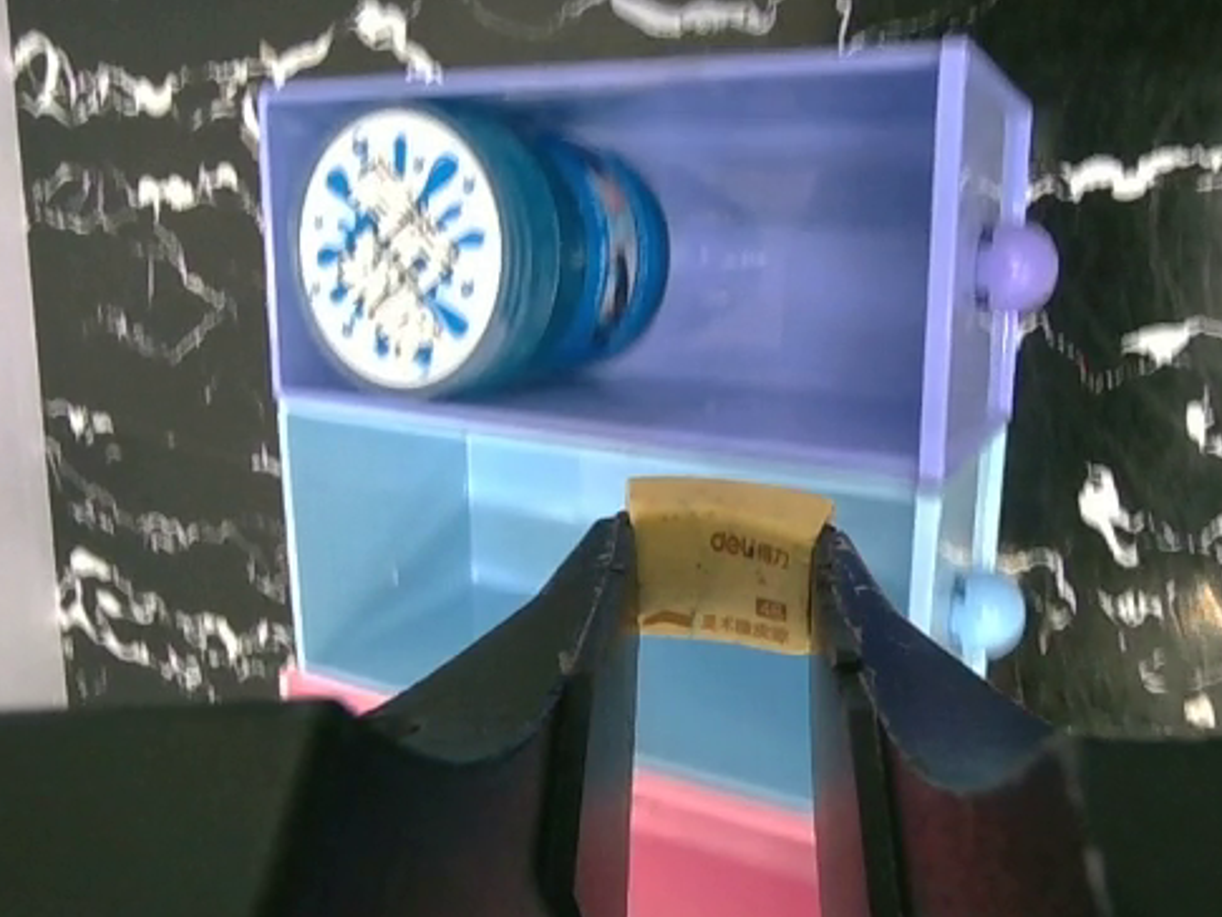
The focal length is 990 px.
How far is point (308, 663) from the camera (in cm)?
25.6
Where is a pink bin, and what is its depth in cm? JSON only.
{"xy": [742, 870], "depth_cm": 29.0}
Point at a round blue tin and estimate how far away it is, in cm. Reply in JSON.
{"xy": [442, 260], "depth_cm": 21.1}
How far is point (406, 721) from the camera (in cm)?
7.5
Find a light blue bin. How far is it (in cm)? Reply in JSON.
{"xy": [416, 540], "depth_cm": 28.8}
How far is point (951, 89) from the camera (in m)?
0.160
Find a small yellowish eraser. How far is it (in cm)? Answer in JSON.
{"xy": [734, 527], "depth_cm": 13.7}
